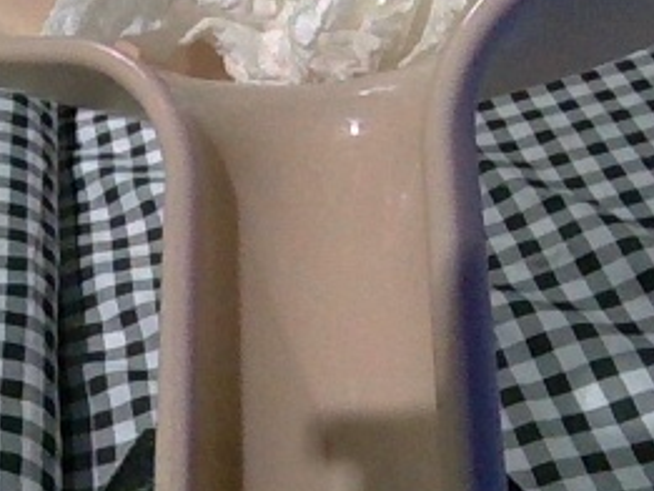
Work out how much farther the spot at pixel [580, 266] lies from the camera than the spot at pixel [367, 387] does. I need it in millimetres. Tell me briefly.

400 millimetres.

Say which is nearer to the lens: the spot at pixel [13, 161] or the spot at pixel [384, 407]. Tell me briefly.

The spot at pixel [384, 407] is closer.

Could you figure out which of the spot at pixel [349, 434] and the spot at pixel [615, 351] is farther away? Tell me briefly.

That's the spot at pixel [615, 351].

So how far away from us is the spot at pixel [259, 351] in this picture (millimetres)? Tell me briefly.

Estimated at 96 millimetres.

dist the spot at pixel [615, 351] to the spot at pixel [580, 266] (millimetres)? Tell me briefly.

About 55 millimetres, straight-line.

